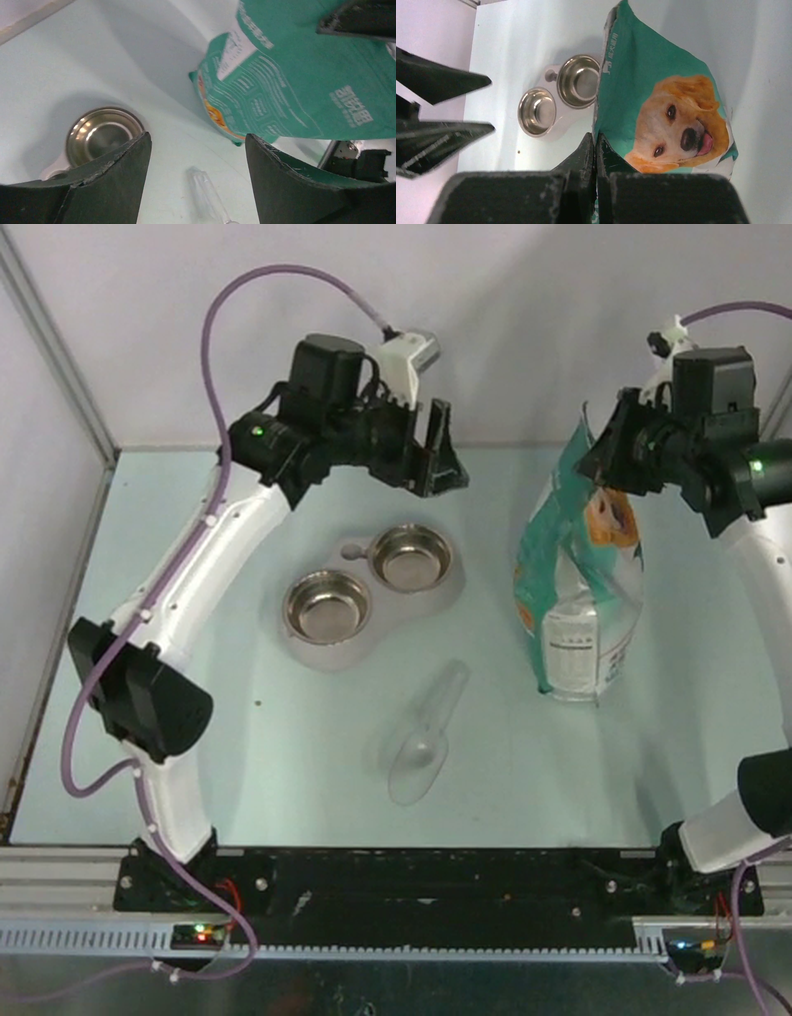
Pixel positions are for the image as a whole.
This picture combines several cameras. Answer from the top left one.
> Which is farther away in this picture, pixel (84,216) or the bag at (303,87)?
bag at (303,87)
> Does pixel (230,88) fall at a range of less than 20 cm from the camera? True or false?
false
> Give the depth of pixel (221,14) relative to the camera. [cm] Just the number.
56.5
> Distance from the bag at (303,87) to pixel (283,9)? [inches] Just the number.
3.0
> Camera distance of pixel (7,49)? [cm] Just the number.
39.8
